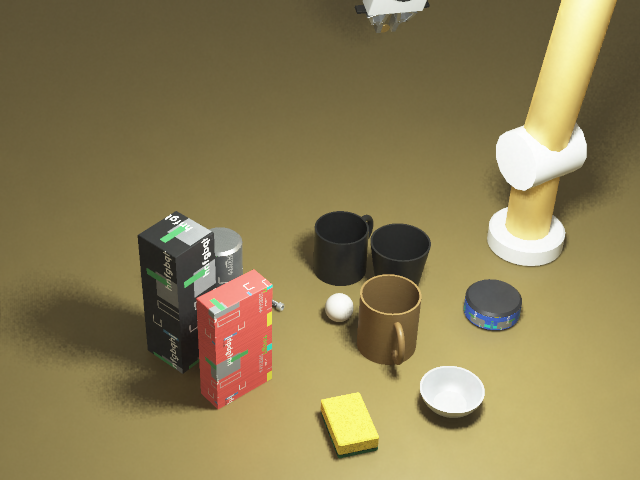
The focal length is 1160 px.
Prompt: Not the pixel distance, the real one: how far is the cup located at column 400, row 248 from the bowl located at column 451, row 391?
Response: around 0.27 metres

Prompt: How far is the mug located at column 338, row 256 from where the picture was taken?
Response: around 1.76 metres

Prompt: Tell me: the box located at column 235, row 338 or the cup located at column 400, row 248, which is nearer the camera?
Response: the box

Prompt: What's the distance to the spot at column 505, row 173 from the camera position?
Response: around 1.78 metres

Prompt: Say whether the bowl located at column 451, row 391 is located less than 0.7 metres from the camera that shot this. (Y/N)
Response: N

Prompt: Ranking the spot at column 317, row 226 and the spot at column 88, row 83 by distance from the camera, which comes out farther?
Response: the spot at column 88, row 83

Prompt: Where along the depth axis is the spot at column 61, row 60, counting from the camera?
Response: around 2.30 metres

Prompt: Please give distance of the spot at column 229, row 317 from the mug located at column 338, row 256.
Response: around 0.31 metres

